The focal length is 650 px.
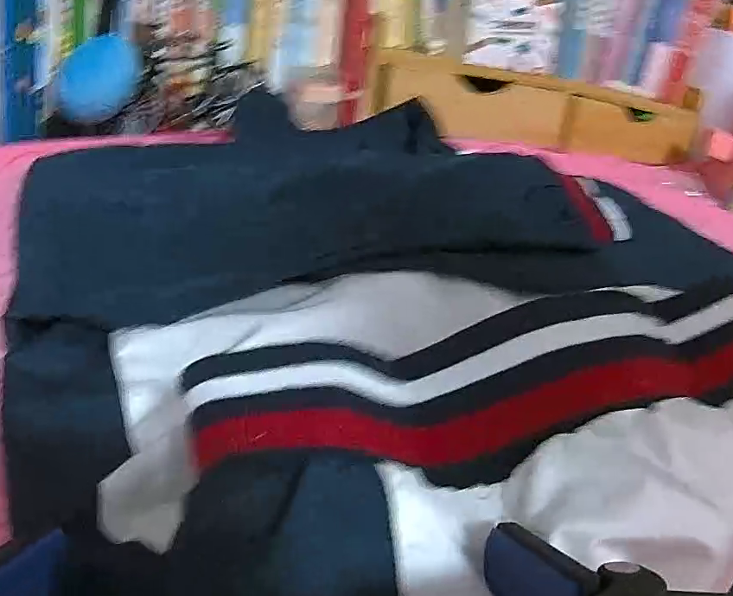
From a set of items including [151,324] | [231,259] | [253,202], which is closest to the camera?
[151,324]

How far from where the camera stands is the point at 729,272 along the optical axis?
0.416 meters

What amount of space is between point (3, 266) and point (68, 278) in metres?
0.078

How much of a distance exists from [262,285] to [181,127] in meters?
0.327

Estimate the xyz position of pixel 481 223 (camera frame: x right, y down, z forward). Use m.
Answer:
(0.070, -0.045, 0.384)

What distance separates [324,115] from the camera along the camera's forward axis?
59.2 cm

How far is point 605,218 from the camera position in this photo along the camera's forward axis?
0.465 meters

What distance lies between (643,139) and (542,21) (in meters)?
0.215

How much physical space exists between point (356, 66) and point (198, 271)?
37.4 centimetres

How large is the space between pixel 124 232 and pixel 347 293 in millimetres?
114

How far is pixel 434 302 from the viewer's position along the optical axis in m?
0.303

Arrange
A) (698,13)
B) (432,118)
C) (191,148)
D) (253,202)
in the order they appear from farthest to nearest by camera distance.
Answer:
(698,13) → (432,118) → (191,148) → (253,202)

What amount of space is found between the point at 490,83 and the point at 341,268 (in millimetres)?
423

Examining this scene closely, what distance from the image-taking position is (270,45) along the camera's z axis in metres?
0.583

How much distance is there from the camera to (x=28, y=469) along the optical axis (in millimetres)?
188

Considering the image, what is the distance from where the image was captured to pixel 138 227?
12.07 inches

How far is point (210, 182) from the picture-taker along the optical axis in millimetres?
356

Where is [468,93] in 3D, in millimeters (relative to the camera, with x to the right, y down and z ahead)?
(107, -209, 635)

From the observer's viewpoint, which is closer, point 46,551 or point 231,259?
point 46,551

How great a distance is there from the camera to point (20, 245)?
0.278 m

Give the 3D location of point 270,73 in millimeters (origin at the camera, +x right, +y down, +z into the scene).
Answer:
(-87, -217, 591)

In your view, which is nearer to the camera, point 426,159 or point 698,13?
point 426,159

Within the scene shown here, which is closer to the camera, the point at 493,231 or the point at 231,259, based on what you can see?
the point at 231,259
